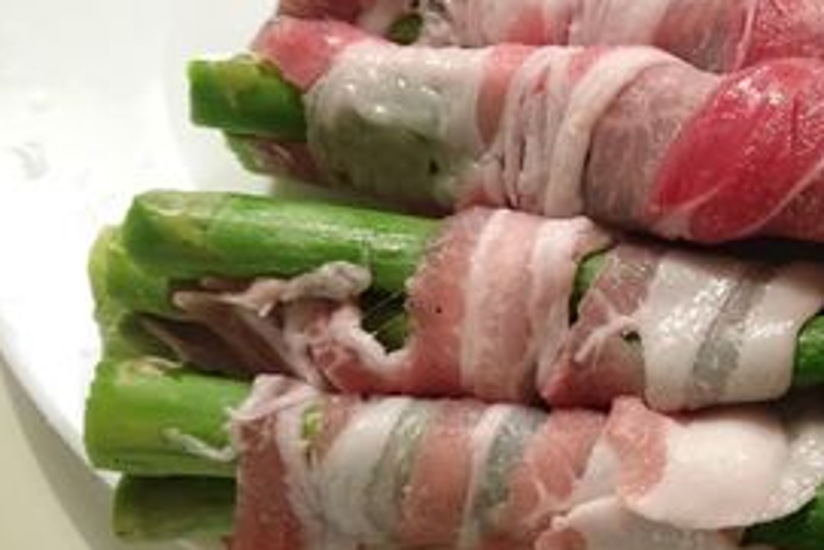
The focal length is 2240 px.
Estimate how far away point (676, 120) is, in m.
0.311
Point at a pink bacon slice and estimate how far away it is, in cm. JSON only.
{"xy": [700, 138], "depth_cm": 30.9}
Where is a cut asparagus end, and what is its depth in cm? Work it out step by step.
Location: (159, 417)
Edge pixels: (83, 411), (223, 423)
Span in pixels = sqrt((223 - 83)**2 + (423 - 411)**2) = 141 px
Real span ~ 1.9 cm
Depth = focal length * real span / span in pixels = 2240 * 1.9 / 141 = 30.2 cm
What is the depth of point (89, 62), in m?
0.353
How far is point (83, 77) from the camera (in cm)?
35.1
